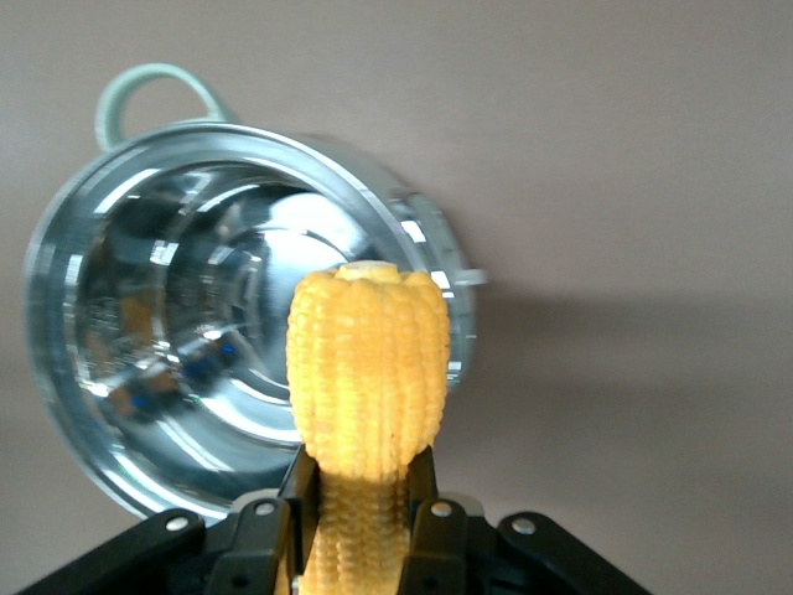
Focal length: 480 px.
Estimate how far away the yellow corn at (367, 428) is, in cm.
14.9
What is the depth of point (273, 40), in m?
0.35
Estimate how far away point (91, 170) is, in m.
0.24
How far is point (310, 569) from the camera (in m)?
0.15
